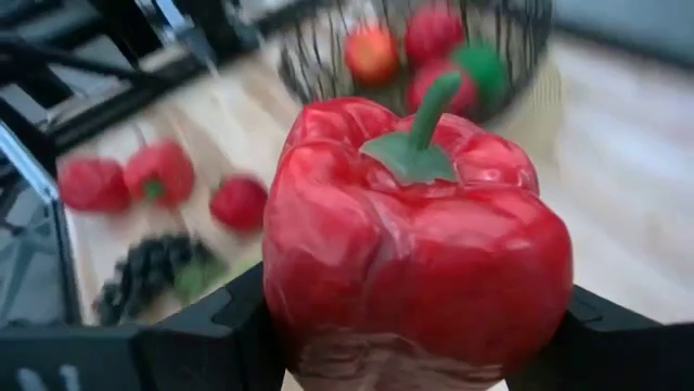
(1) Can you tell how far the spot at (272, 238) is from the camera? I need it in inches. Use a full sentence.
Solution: From where the picture was taken, the spot at (272, 238) is about 2.8 in away.
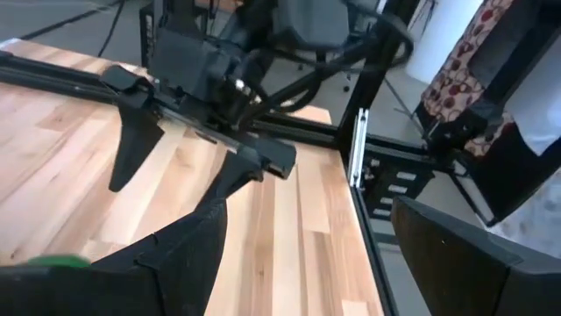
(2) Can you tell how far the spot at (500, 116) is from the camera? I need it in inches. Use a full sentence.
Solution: From where the picture was taken, the spot at (500, 116) is about 22.4 in away.
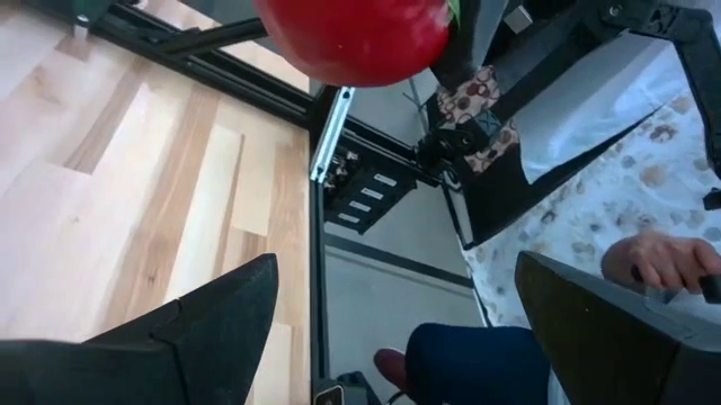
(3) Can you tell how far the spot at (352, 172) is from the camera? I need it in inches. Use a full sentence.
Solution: From where the picture was taken, the spot at (352, 172) is about 26.4 in away.
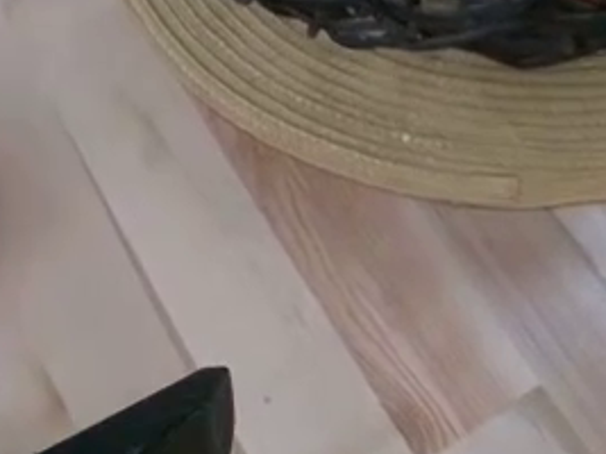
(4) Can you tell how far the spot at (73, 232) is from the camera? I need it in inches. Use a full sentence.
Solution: From where the picture was taken, the spot at (73, 232) is about 10.6 in away.
